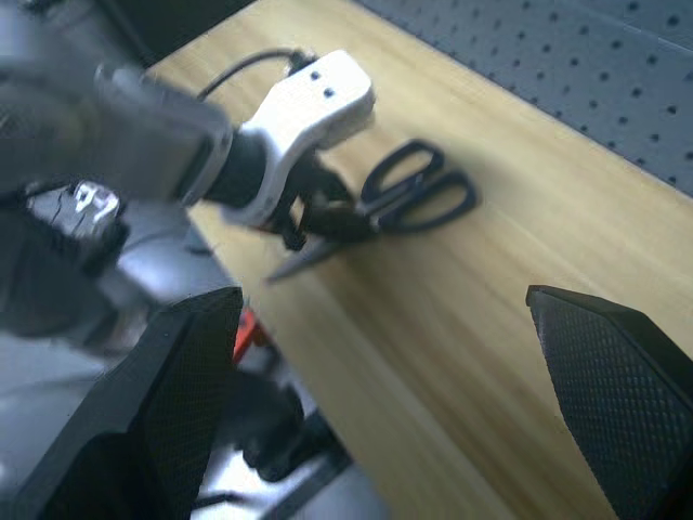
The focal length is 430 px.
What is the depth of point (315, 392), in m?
0.292
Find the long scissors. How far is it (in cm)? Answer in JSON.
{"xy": [386, 206], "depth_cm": 34.4}
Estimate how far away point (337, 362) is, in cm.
29.8
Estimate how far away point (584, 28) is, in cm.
28.1
